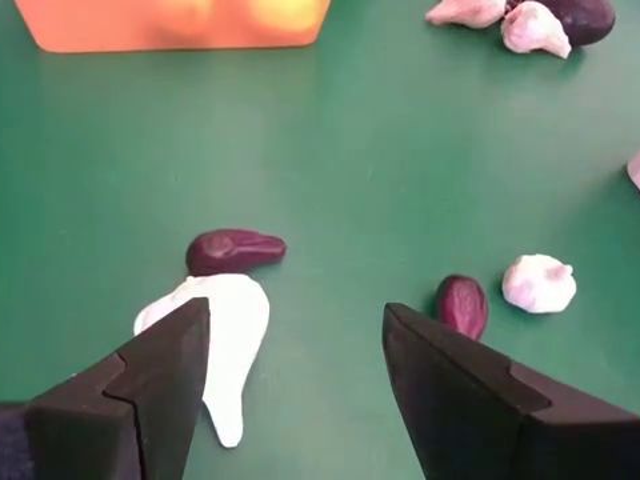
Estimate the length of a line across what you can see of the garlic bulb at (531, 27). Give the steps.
Actual size ~ 5.3 cm
Edge pixels: (502, 24), (562, 31)
Size in the image = sqrt((562 - 502)**2 + (31 - 24)**2) = 60 px
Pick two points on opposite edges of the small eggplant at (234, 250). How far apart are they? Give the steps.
Actual size ~ 5.8 cm
Edge pixels: (185, 254), (286, 247)
Size in the image = sqrt((286 - 185)**2 + (254 - 247)**2) = 101 px
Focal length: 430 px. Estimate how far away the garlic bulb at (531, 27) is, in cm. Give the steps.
Depth = focal length * actual size / size in the image = 430 * 5.3 / 60 = 38.0 cm
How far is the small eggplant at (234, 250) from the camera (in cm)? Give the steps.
Depth = focal length * actual size / size in the image = 430 * 5.8 / 101 = 24.7 cm
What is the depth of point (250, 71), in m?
0.353
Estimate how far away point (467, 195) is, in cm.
29.6
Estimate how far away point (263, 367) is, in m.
0.219
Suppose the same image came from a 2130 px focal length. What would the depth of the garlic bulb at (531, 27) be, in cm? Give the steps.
Depth = focal length * actual size / size in the image = 2130 * 5.3 / 60 = 188.2 cm
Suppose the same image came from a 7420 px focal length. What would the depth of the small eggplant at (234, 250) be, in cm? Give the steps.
Depth = focal length * actual size / size in the image = 7420 * 5.8 / 101 = 426.1 cm
